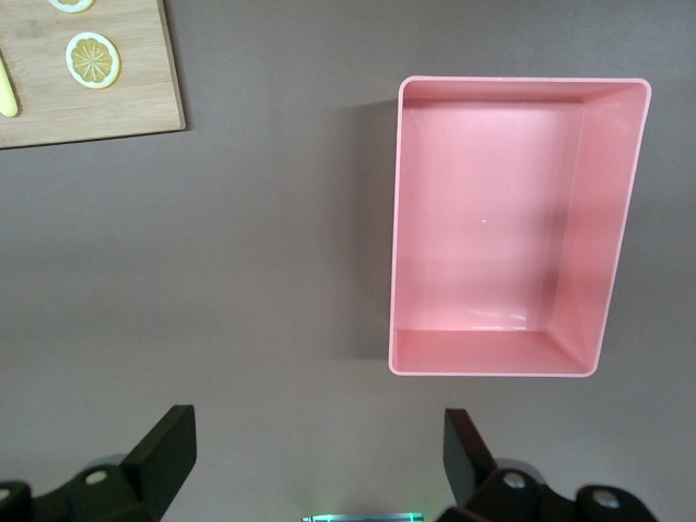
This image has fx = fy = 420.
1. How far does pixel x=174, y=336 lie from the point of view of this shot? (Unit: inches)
23.2
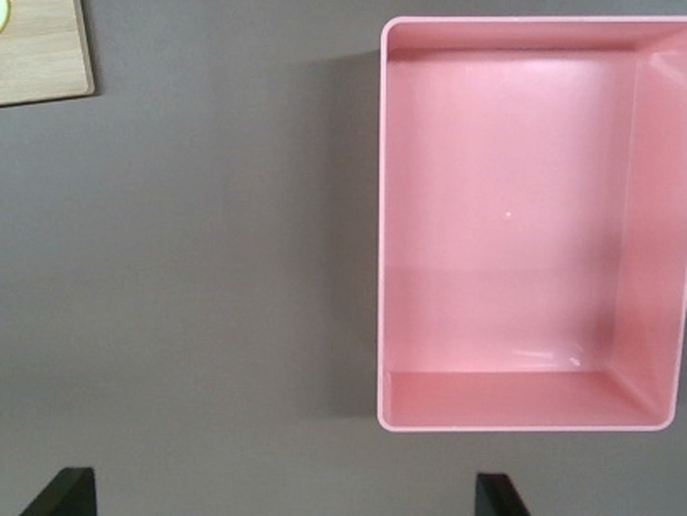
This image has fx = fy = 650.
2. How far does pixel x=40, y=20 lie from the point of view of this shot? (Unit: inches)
21.2
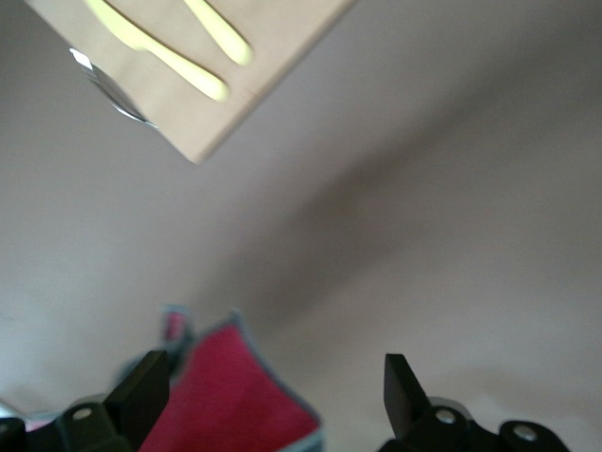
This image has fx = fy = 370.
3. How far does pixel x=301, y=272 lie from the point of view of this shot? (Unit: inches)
19.8
